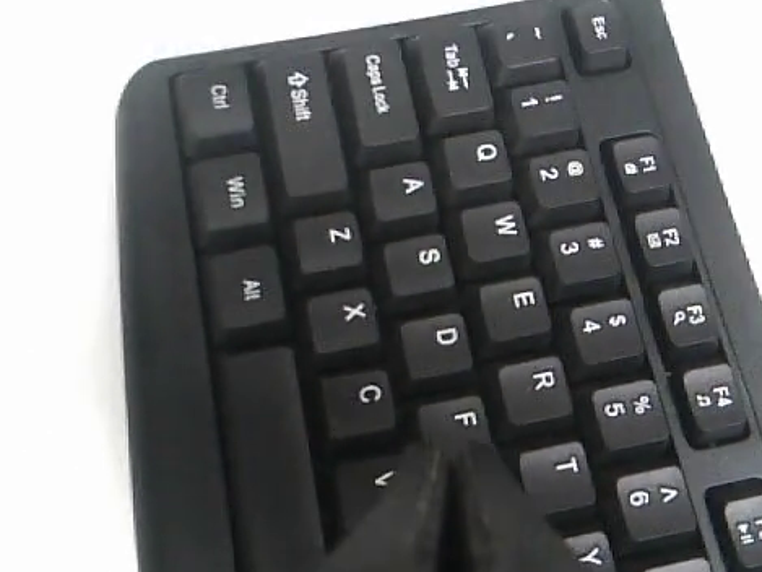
**In the hand cam, gripper up or down to aim squarely at the keyboard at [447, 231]?**
up

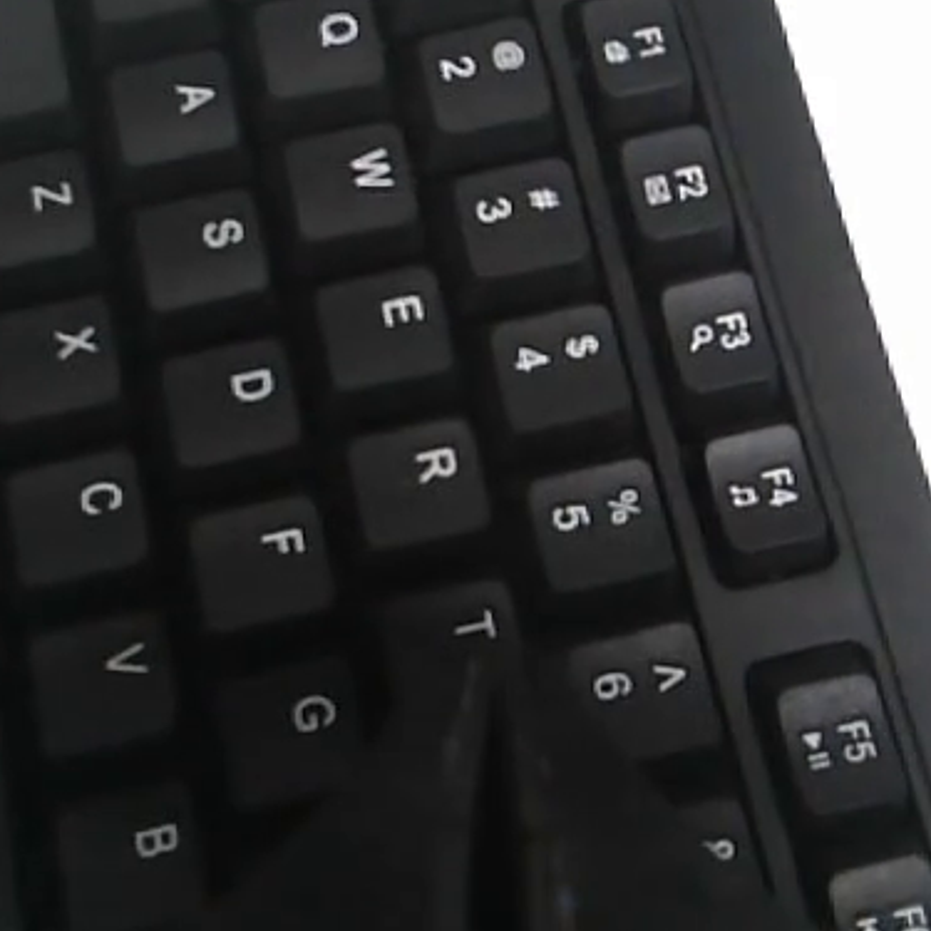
**In the hand cam, gripper up or down to aim squarely at the keyboard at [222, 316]?**
up

